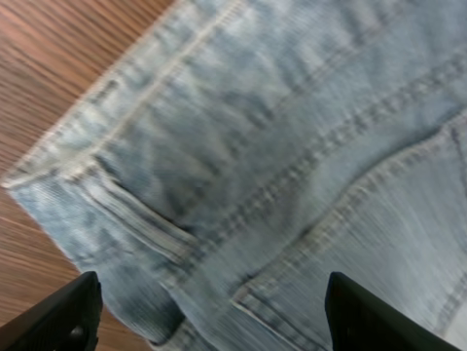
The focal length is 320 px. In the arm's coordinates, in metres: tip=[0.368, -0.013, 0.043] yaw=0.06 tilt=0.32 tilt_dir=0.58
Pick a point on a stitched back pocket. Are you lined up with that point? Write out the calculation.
Stitched back pocket: at (403, 234)
Where the gripper would land: (191, 236)
Offset right in the image ≈ 0.112 m
Offset up in the image ≈ -0.017 m
Image right, in the arm's axes = (cos(yaw), sin(yaw)) = (cos(0.06), sin(0.06)) = (0.998, 0.060)
Image up, in the arm's axes = (-sin(yaw), cos(yaw)) = (-0.060, 0.998)
Move = offset right · image right + offset up · image up = 0.112 · (0.998, 0.060) + (-0.017) · (-0.060, 0.998) = (0.113, -0.010) m
New position = tip + move = (0.368, -0.013) + (0.113, -0.010) = (0.481, -0.023) m
Length of the move = √(0.113² + (-0.010)²) = 0.113 m
Lined up (within 0.02 m)? 0.113 ≥ 0.02, so no
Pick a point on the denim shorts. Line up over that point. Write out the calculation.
Denim shorts: at (290, 147)
Where the gripper would land: (191, 236)
Offset right in the image ≈ 0.042 m
Offset up in the image ≈ 0.034 m
Image right, in the arm's axes = (cos(yaw), sin(yaw)) = (cos(0.06), sin(0.06)) = (0.998, 0.060)
Image up, in the arm's axes = (-sin(yaw), cos(yaw)) = (-0.060, 0.998)
Move = offset right · image right + offset up · image up = 0.042 · (0.998, 0.060) + 0.034 · (-0.060, 0.998) = (0.040, 0.036) m
New position = tip + move = (0.368, -0.013) + (0.040, 0.036) = (0.408, 0.023) m
Length of the move = √(0.040² + 0.036²) = 0.054 m
Lined up before the move (within 0.02 m)? 0.054 ≥ 0.02, so no
